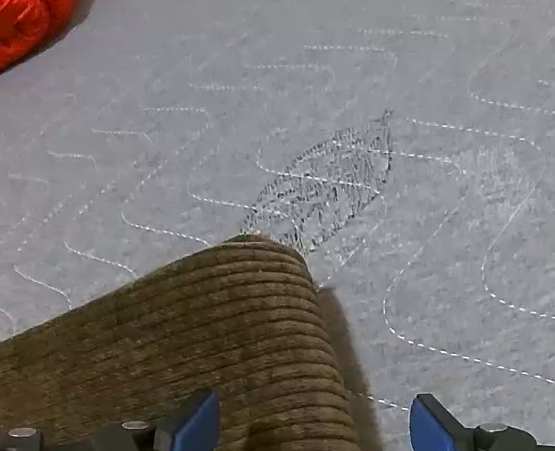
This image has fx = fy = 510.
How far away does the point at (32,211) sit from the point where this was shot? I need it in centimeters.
45.1 cm

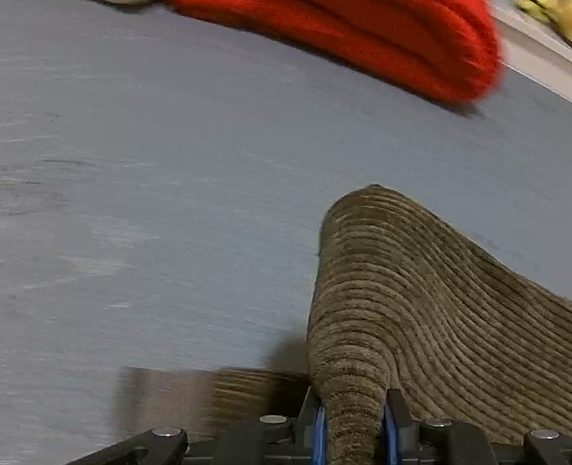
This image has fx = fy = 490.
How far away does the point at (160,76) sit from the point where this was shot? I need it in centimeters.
55.7 cm

